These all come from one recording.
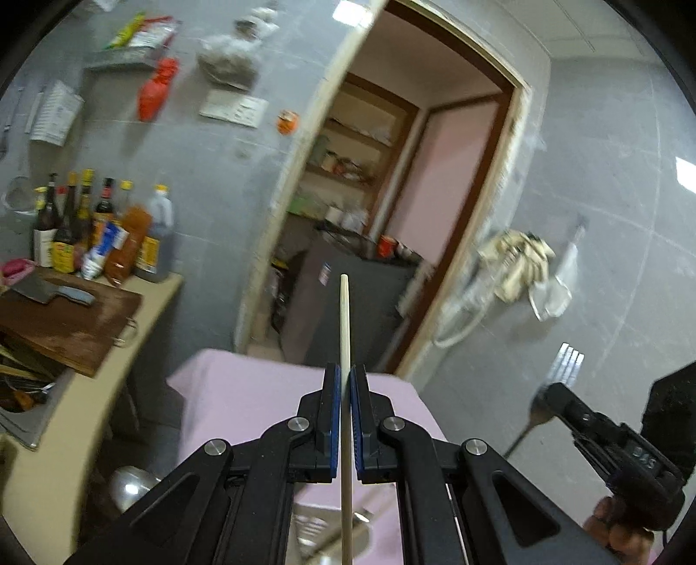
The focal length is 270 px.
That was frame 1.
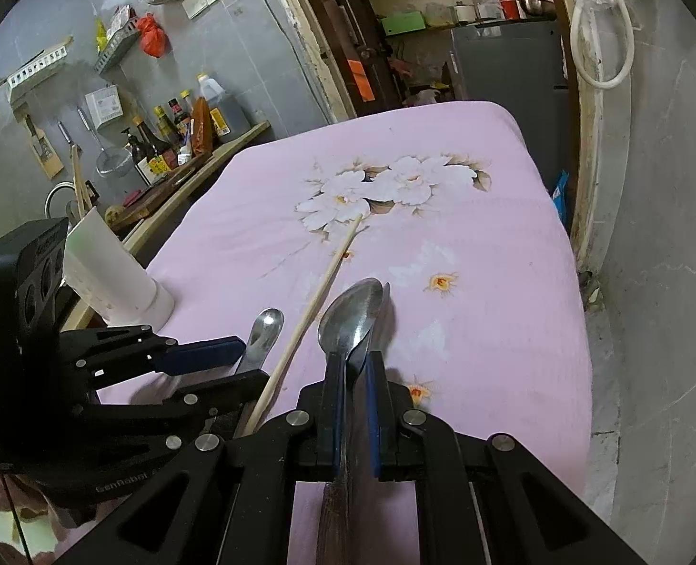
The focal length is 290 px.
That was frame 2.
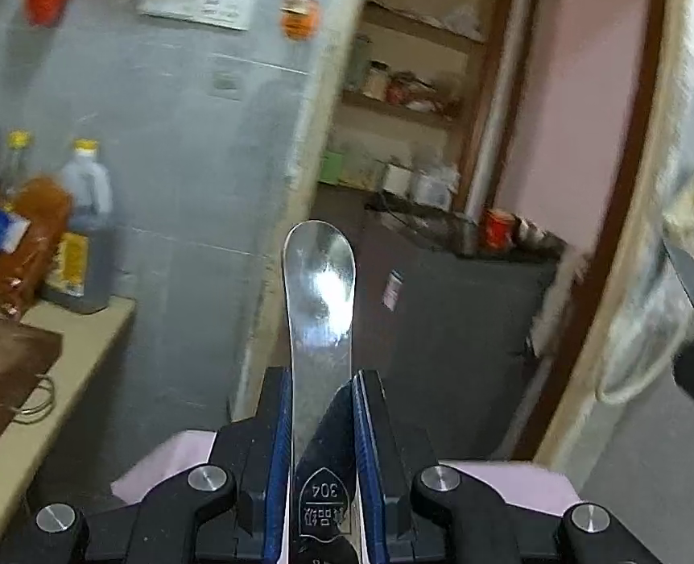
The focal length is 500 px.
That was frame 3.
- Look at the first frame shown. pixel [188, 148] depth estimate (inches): 21
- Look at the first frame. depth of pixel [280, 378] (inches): 19
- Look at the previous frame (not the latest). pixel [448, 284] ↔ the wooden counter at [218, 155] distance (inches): 29
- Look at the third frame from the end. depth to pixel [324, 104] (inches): 24
